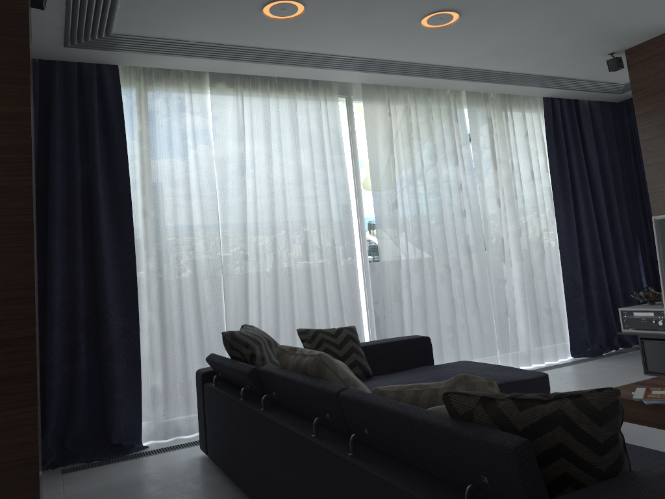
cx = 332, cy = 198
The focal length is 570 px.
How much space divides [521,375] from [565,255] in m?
2.49

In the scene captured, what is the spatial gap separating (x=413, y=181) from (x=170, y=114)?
207cm

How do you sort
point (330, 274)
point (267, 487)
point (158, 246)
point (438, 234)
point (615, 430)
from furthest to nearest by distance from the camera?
point (438, 234)
point (330, 274)
point (158, 246)
point (267, 487)
point (615, 430)

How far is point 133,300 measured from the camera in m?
3.80

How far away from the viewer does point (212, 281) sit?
13.4 feet

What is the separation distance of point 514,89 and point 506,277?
1752 millimetres

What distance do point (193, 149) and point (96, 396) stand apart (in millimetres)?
1775

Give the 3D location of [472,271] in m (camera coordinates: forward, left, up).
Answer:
(5.02, -1.22, -0.64)

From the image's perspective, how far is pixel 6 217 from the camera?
2111mm

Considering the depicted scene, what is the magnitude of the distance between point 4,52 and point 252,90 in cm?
242

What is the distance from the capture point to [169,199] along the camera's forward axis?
4084mm

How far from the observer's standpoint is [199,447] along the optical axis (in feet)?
11.8

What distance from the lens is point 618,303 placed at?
5.74 meters

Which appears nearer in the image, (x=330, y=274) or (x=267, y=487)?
(x=267, y=487)

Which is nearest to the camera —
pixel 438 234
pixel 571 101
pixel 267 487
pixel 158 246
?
pixel 267 487

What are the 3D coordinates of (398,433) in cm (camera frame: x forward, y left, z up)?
(159, -18, -65)

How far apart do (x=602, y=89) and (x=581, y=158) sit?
697mm

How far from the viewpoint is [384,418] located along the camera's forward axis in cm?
164

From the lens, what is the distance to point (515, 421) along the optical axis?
4.32ft

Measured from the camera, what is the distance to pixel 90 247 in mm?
3774

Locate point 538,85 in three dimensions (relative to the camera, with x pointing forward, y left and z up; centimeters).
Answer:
(533, -191, 105)

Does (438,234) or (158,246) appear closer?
(158,246)
